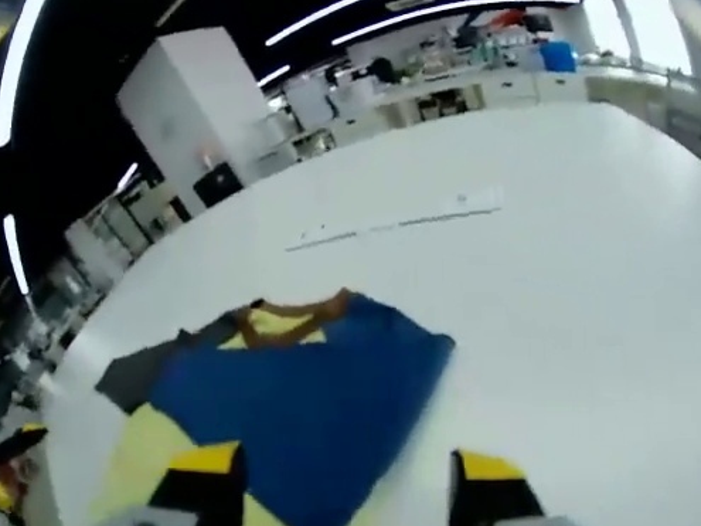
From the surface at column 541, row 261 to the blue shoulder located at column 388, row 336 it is 141 millimetres.
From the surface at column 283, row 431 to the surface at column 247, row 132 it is 2952 millimetres.
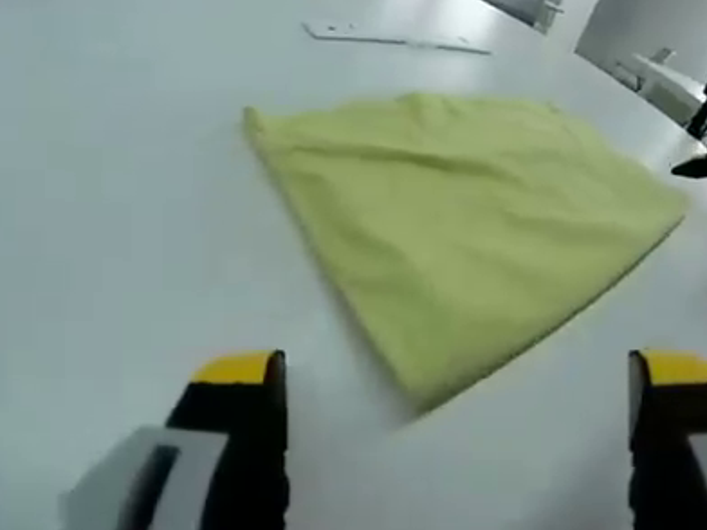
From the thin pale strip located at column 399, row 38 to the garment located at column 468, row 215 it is 345 millimetres.
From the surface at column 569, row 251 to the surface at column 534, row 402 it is 111 millimetres.
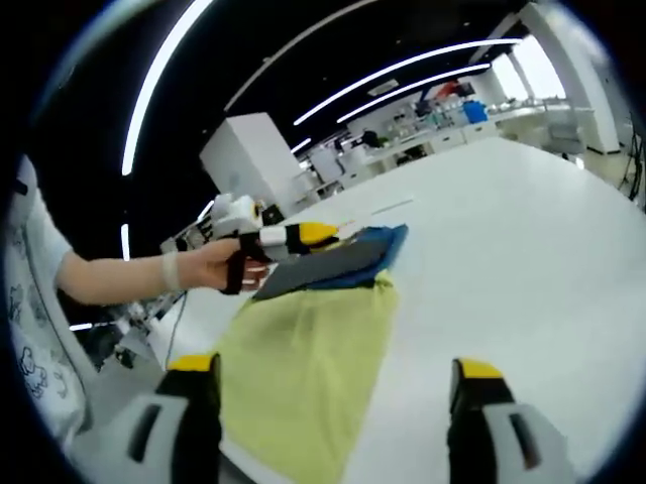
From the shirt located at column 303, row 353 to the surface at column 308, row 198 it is 3053 millimetres.
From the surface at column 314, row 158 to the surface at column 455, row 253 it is 2608 millimetres.
